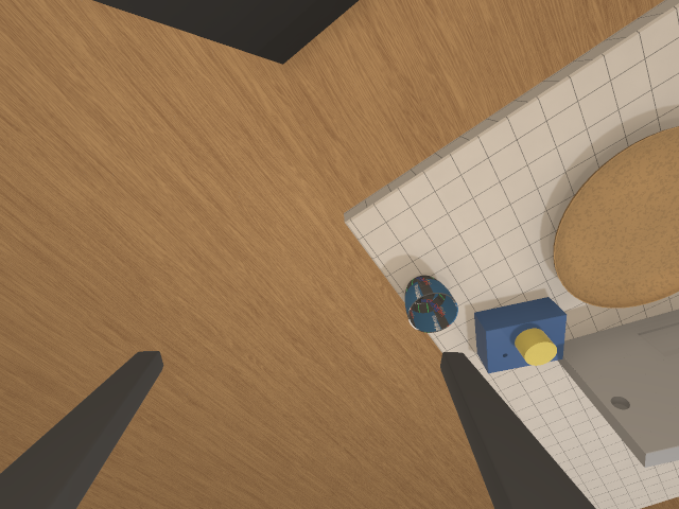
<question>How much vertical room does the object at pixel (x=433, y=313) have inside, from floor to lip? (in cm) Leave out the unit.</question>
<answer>4.1</answer>
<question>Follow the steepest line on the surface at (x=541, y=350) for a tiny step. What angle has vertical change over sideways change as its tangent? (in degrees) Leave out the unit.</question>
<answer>0</answer>
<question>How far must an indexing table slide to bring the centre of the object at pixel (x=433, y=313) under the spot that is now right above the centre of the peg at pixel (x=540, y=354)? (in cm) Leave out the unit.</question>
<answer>12.8</answer>
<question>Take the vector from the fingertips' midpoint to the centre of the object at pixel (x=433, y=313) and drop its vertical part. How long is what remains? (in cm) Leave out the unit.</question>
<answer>16.7</answer>
